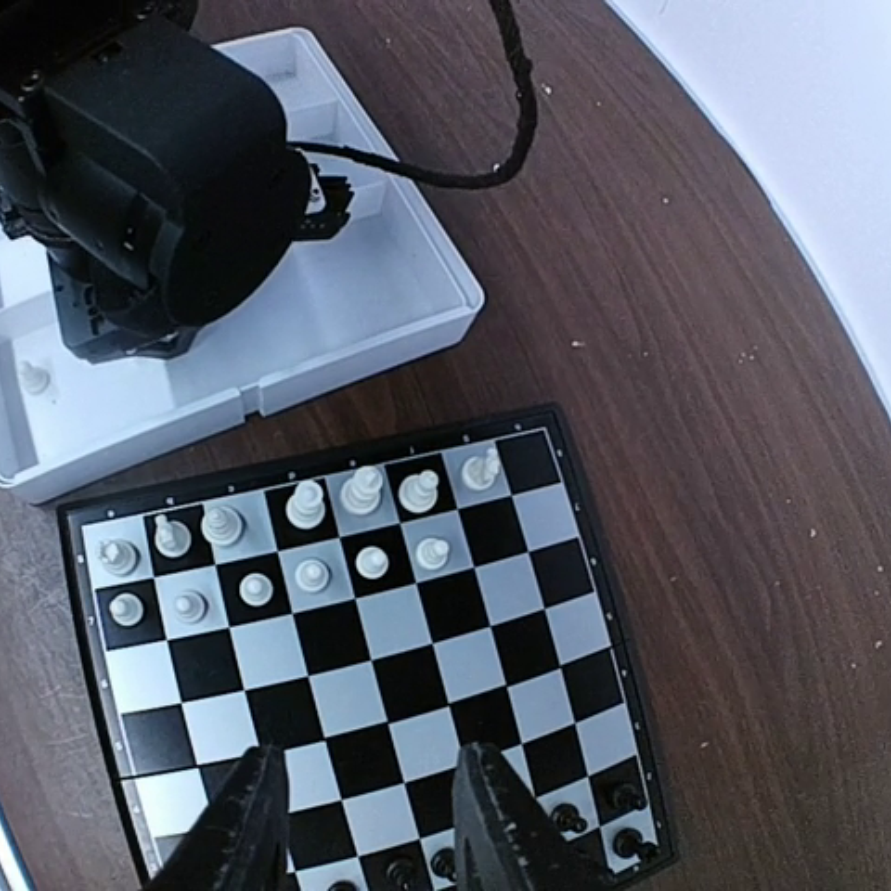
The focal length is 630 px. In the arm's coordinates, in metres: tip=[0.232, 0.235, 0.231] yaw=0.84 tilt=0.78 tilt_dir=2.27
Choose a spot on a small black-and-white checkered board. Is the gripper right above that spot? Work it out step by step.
Small black-and-white checkered board: pixel (362, 676)
Spot straight below the gripper: (312, 704)
Offset right in the picture ≈ 0.024 m
Offset up in the picture ≈ 0.014 m
Picture right, in the arm's axes = (cos(yaw), sin(yaw)) = (cos(0.84), sin(0.84)) = (0.667, 0.745)
Picture up, in the arm's axes = (-sin(yaw), cos(yaw)) = (-0.745, 0.667)
Move = offset right × picture right + offset up × picture up = 0.024 × (0.667, 0.745) + 0.014 × (-0.745, 0.667) = (0.006, 0.027) m
Goal = tip + move = (0.232, 0.235) + (0.006, 0.027) = (0.238, 0.262) m
Distance to move = √(0.006² + 0.027²) = 0.028 m
Lined up (within 0.02 m)? 0.028 ≥ 0.02, so no
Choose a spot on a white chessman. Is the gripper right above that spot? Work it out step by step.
White chessman: pixel (362, 487)
Spot straight below the gripper: (312, 704)
Offset right in the picture ≈ 0.022 m
Offset up in the picture ≈ 0.101 m
Picture right, in the arm's axes = (cos(yaw), sin(yaw)) = (cos(0.84), sin(0.84)) = (0.667, 0.745)
Picture up, in the arm's axes = (-sin(yaw), cos(yaw)) = (-0.745, 0.667)
Move = offset right × picture right + offset up × picture up = 0.022 × (0.667, 0.745) + 0.101 × (-0.745, 0.667) = (-0.061, 0.084) m
Goal = tip + move = (0.232, 0.235) + (-0.061, 0.084) = (0.171, 0.319) m
Distance to move = √((-0.061)² + 0.084²) = 0.104 m
Lined up (within 0.02 m)? 0.104 ≥ 0.02, so no
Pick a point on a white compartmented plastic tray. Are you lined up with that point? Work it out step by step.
White compartmented plastic tray: pixel (355, 305)
Spot straight below the gripper: (312, 704)
Offset right in the picture ≈ 0.023 m
Offset up in the picture ≈ 0.223 m
Picture right, in the arm's axes = (cos(yaw), sin(yaw)) = (cos(0.84), sin(0.84)) = (0.667, 0.745)
Picture up, in the arm's axes = (-sin(yaw), cos(yaw)) = (-0.745, 0.667)
Move = offset right × picture right + offset up × picture up = 0.023 × (0.667, 0.745) + 0.223 × (-0.745, 0.667) = (-0.151, 0.166) m
Goal = tip + move = (0.232, 0.235) + (-0.151, 0.166) = (0.081, 0.401) m
Distance to move = √((-0.151)² + 0.166²) = 0.224 m
Lined up (within 0.02 m)? 0.224 ≥ 0.02, so no
